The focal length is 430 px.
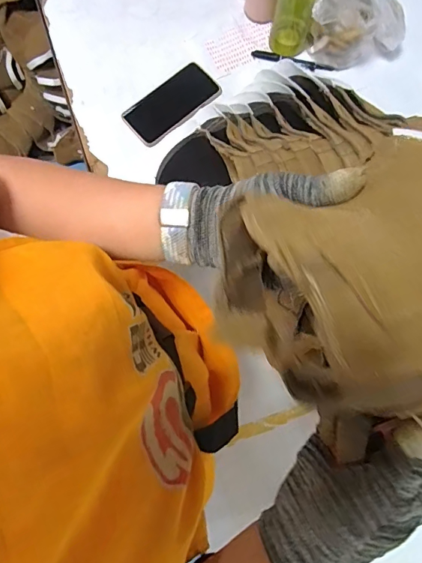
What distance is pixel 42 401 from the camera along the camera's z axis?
0.209m

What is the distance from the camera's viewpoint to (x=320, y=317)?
0.167m

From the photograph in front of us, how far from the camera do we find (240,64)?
735 mm

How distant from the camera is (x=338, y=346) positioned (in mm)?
167

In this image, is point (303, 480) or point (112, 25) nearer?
point (303, 480)

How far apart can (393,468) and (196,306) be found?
277mm

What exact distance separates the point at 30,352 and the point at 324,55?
72.8 centimetres

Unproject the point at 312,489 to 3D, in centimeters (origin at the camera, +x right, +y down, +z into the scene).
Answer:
(6.2, 12.7, 27.7)

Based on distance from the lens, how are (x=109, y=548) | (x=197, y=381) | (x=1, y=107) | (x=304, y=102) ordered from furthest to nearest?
(x=1, y=107) > (x=304, y=102) > (x=197, y=381) > (x=109, y=548)

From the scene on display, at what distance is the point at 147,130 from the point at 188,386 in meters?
0.456

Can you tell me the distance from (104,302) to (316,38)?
67.1 cm

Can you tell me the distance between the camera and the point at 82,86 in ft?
2.356

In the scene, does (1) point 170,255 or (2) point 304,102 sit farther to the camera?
(2) point 304,102

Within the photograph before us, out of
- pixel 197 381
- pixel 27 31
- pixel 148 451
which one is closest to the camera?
pixel 148 451

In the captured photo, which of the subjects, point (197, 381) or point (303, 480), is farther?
point (197, 381)

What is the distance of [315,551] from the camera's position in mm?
260

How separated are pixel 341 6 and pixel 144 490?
2.337 ft

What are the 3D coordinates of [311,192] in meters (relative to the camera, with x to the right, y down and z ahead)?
(0.066, -0.059, 0.281)

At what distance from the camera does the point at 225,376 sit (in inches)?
19.46

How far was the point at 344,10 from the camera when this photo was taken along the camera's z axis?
25.42 inches

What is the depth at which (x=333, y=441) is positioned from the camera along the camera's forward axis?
0.951 feet

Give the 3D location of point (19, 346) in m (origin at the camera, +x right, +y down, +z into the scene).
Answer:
(-0.094, 0.031, 0.210)

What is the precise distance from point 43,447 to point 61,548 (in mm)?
44
